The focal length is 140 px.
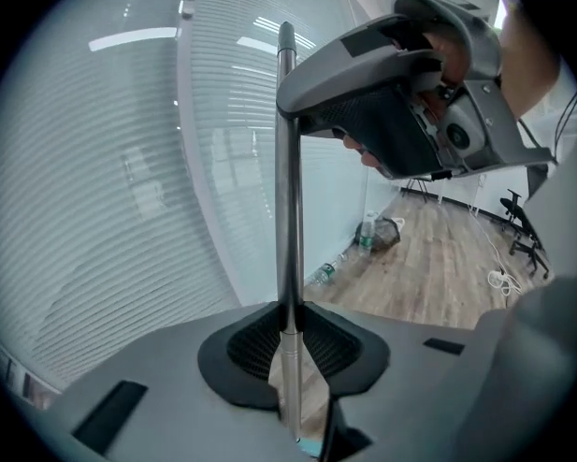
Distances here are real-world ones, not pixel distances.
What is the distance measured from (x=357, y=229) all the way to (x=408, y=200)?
1.99m

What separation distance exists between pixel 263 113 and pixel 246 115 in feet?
0.19

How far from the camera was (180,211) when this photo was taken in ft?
0.97

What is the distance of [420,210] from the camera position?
1664 millimetres

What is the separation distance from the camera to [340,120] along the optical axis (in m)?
0.09

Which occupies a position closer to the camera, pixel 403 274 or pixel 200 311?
pixel 200 311

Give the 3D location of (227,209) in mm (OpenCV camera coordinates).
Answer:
(-173, -63, 382)

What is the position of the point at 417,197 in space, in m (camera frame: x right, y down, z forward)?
(2.647, -0.699, 2.265)

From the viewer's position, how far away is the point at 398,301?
60.0 centimetres

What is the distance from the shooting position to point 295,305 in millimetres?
100

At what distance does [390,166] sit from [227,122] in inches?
15.49

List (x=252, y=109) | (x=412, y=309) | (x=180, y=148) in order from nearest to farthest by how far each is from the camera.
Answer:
1. (x=180, y=148)
2. (x=252, y=109)
3. (x=412, y=309)

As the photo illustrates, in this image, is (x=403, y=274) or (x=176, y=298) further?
(x=403, y=274)

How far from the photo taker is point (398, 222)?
902mm

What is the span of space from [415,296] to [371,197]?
943 mm

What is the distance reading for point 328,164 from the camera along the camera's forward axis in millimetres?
634

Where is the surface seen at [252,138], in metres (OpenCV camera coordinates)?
(-0.103, -0.267, 0.363)

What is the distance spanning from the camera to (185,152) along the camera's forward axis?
25.8 centimetres

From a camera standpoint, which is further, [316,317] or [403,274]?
[403,274]

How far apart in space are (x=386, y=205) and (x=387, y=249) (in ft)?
3.93

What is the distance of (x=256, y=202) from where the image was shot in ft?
1.45

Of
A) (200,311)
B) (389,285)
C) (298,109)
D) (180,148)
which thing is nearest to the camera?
(298,109)

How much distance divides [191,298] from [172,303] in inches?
2.38
